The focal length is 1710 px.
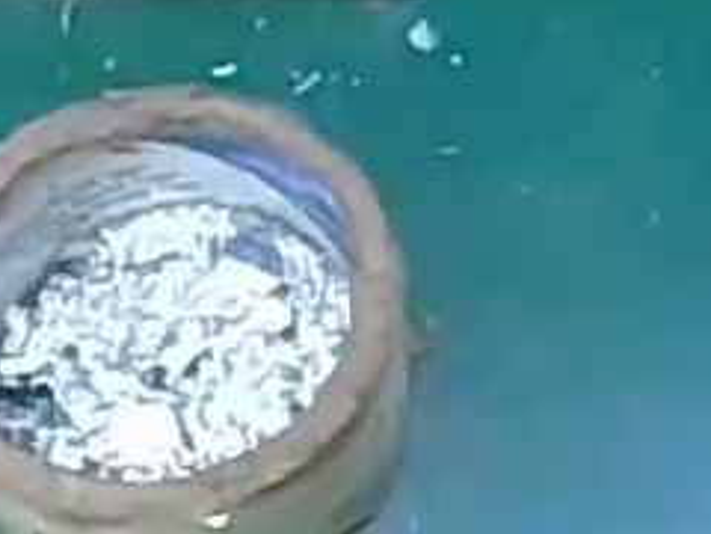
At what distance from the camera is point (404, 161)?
0.358 meters

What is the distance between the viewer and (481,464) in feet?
1.063

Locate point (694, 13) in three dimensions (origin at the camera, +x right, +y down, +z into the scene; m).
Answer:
(0.074, -0.055, 0.369)

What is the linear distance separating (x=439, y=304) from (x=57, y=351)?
75mm

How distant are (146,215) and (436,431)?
0.074 meters

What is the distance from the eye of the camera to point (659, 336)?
33.4cm

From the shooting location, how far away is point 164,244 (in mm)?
341

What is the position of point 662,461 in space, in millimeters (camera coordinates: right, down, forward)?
(58, 37, 321)

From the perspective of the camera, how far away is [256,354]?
1.077 ft

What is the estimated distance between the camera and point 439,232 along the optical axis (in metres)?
0.349

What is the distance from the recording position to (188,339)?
32.9cm

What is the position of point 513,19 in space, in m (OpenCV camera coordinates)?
(0.035, -0.055, 0.374)

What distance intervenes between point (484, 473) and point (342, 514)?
0.099ft

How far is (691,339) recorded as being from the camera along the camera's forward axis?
333 millimetres

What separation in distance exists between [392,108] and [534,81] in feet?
0.103

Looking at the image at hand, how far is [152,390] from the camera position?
32.6 centimetres
